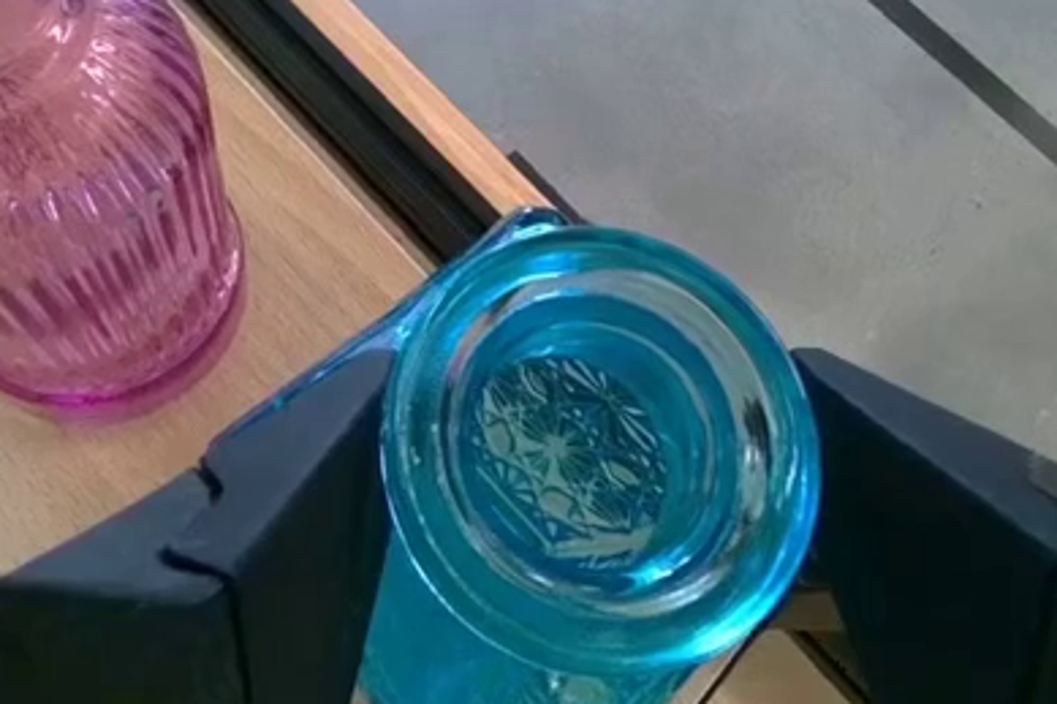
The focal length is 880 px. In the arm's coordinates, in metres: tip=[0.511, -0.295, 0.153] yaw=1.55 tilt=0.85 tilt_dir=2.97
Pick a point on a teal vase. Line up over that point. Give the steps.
Teal vase: at (593, 441)
Going straight down, the gripper lands at: (592, 390)
Offset right in the picture ≈ -0.004 m
Offset up in the picture ≈ -0.010 m
Picture right, in the arm's axes = (cos(yaw), sin(yaw)) = (cos(1.55), sin(1.55)) = (0.021, 1.000)
Picture up, in the arm's axes = (-sin(yaw), cos(yaw)) = (-1.000, 0.021)
Move = offset right × picture right + offset up × picture up = -0.004 × (0.021, 1.000) + (-0.010) × (-1.000, 0.021) = (0.010, -0.004) m
Goal = tip + move = (0.511, -0.295) + (0.010, -0.004) = (0.521, -0.299) m
Length of the move = √(0.010² + (-0.004)²) = 0.011 m
Lined up already (within 0.02 m)? 0.011 < 0.02, so yes
